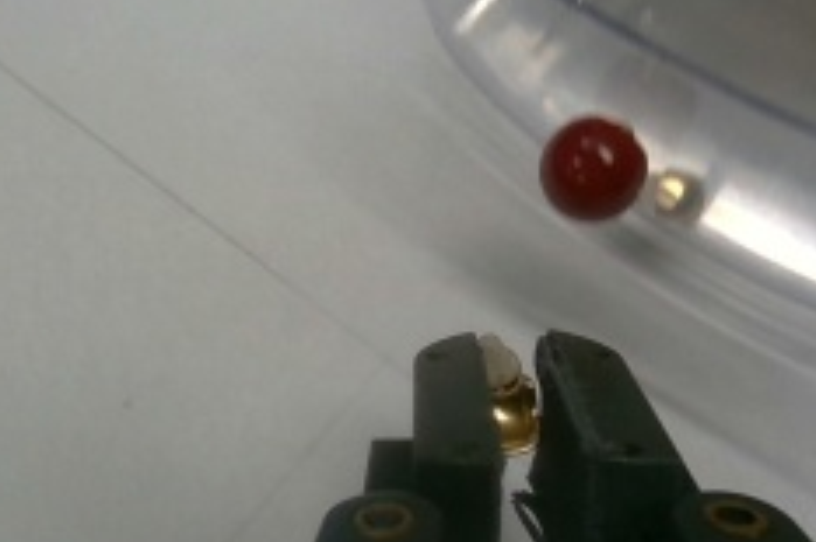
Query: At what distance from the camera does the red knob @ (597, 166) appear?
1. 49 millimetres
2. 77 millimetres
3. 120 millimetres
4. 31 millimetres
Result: 3
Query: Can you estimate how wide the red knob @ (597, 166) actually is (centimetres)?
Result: 1.7 centimetres.
